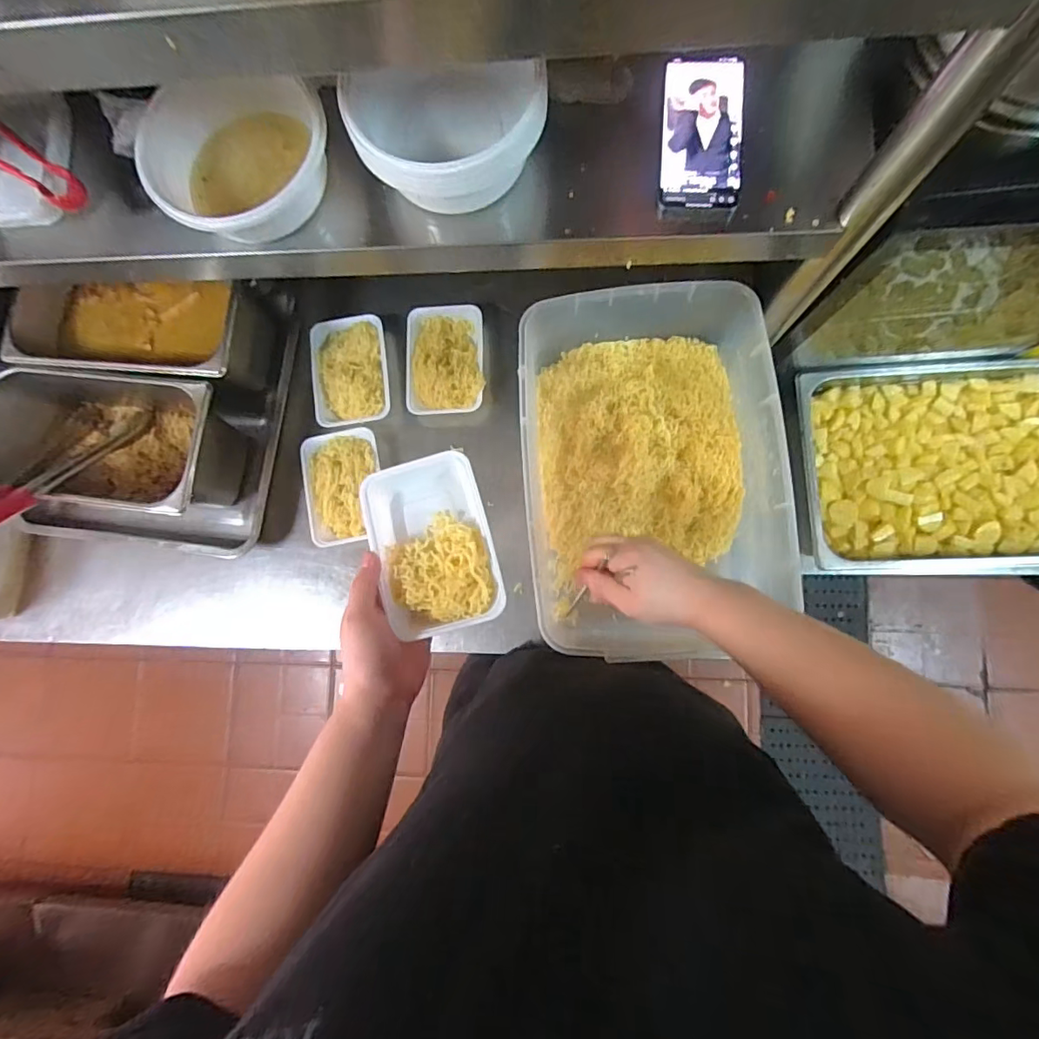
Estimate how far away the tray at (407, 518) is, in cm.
49.4
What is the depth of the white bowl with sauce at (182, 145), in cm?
48.0
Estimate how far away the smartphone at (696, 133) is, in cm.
47.0
